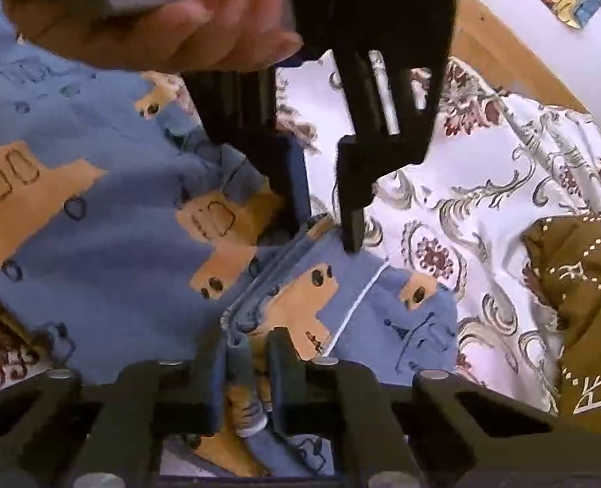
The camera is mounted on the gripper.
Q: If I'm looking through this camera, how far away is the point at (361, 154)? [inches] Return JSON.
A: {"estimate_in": 8.2}
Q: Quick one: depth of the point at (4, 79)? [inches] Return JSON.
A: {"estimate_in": 8.3}
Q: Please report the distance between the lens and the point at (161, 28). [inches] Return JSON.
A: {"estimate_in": 4.2}
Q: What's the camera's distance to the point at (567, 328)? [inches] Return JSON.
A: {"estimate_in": 15.0}
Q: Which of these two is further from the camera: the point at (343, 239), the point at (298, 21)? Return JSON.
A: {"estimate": "point at (343, 239)"}
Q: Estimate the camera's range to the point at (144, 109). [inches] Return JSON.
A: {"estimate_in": 10.8}
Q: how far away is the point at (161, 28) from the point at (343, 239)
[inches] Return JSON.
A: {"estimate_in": 6.0}
